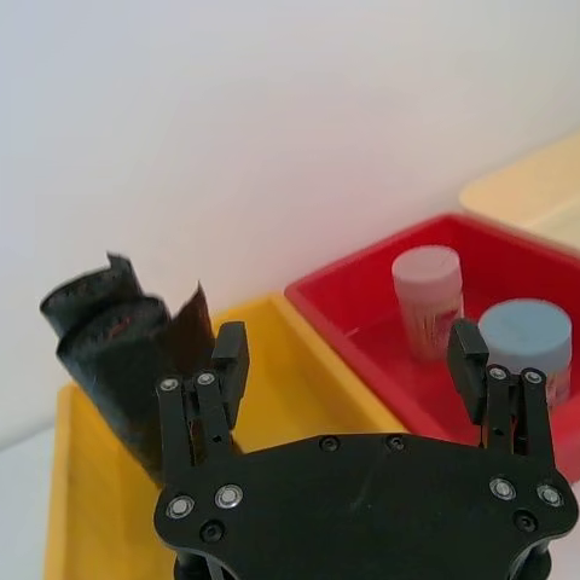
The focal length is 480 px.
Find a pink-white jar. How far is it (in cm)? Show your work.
Location: (425, 272)
Edges: (423, 247), (439, 357)
Span in pixels = √((439 - 423)² + (357 - 247)²) = 111 px
Real span ≈ 8.5 cm
Depth = focal length × real span / span in pixels = 480 × 8.5 / 111 = 36.8 cm
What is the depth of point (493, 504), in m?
0.099
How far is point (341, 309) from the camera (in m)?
0.421
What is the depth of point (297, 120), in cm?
43.6
